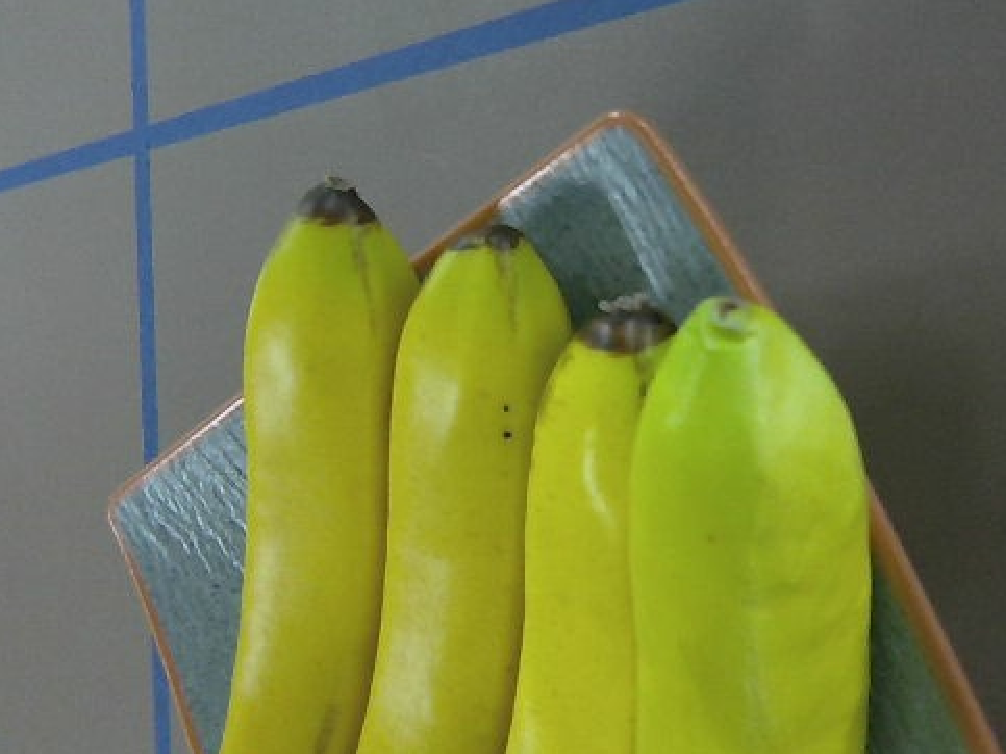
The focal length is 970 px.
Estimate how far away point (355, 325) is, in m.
0.188
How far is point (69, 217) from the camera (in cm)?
41.7
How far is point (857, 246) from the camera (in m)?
0.227
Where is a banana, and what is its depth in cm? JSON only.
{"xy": [336, 286], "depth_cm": 18.7}
